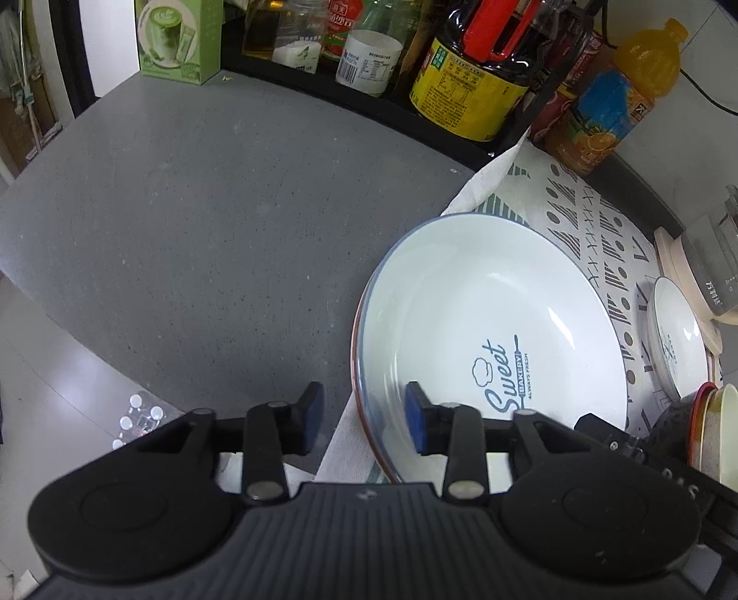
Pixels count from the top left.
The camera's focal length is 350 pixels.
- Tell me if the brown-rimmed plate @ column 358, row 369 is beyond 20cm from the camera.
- no
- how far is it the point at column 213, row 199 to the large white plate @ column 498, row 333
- around 21.2cm
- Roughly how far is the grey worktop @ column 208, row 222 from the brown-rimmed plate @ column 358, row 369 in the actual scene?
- around 14.3cm
